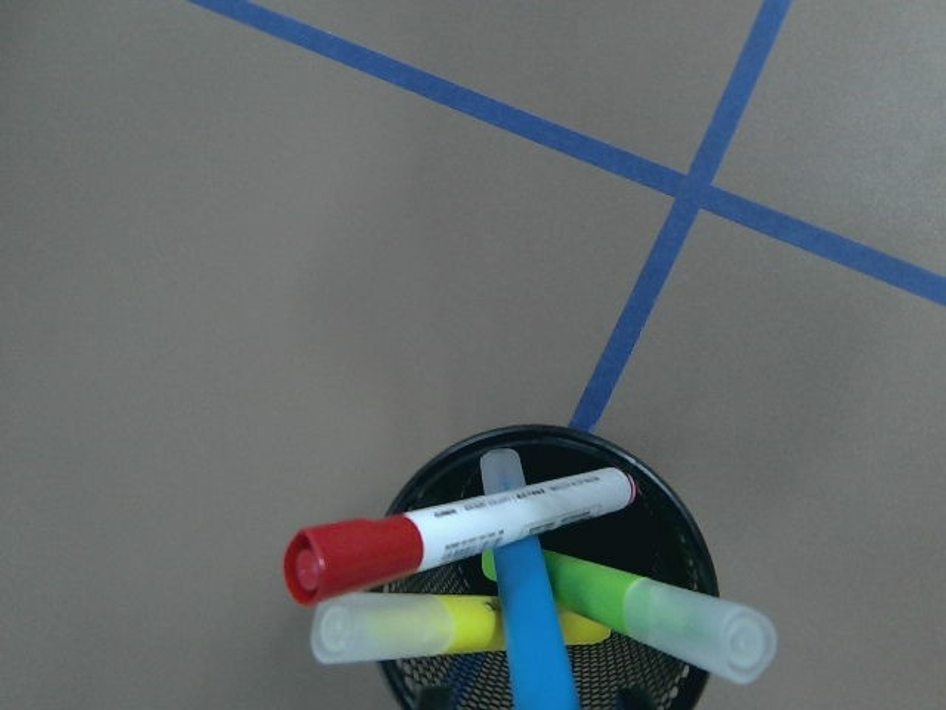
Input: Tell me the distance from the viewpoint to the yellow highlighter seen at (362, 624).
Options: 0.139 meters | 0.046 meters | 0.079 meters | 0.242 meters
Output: 0.139 meters
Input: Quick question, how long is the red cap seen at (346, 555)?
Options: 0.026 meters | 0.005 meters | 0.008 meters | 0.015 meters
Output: 0.026 meters
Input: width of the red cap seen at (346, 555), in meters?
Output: 0.012 meters.
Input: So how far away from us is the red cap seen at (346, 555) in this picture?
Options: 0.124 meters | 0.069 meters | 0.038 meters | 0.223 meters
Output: 0.124 meters
